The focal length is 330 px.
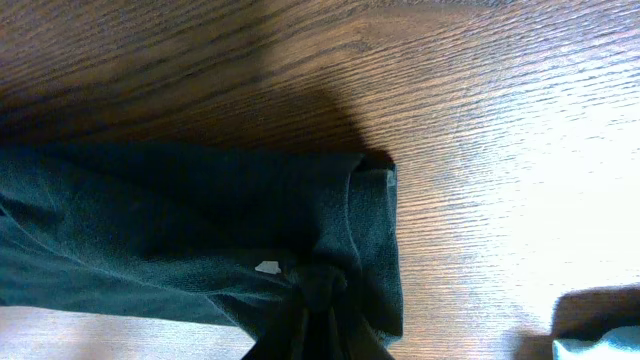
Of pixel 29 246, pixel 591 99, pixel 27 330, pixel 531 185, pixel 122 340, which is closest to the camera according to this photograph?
pixel 591 99

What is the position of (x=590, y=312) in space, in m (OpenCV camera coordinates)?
(0.130, 0.063, 0.153)

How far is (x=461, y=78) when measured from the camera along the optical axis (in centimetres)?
11.3

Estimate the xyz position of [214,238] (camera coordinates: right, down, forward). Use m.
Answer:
(-0.050, 0.029, 0.157)

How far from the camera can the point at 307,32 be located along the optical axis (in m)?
0.12

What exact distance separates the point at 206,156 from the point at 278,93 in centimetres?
4.6

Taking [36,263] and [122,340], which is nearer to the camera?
[36,263]

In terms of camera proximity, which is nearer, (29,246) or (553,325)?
(553,325)

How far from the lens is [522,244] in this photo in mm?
142

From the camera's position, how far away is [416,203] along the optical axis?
0.470 feet

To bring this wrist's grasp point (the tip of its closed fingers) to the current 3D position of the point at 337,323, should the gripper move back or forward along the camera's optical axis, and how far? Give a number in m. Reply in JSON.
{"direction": "back", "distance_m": 0.027}

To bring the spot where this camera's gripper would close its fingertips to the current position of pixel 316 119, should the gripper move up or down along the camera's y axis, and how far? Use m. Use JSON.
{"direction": "up", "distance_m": 0.059}

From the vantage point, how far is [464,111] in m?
0.12

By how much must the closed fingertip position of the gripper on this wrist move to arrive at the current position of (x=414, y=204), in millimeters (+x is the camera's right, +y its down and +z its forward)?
(43, -24, 49)

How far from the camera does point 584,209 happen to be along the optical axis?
0.417 feet

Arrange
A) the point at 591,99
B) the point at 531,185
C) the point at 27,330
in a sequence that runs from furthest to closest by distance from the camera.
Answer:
the point at 27,330, the point at 531,185, the point at 591,99

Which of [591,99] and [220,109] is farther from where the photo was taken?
[220,109]

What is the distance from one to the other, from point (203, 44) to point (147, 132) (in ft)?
0.18

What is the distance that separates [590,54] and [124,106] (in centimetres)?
18.3

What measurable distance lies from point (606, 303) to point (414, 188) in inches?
4.18

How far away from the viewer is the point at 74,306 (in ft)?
0.83

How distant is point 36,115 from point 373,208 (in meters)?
0.18

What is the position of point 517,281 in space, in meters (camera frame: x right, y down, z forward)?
(0.095, 0.049, 0.153)

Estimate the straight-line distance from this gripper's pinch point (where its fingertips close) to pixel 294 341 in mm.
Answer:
35

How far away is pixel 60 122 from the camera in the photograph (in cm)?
16.6

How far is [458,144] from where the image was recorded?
12.5 cm
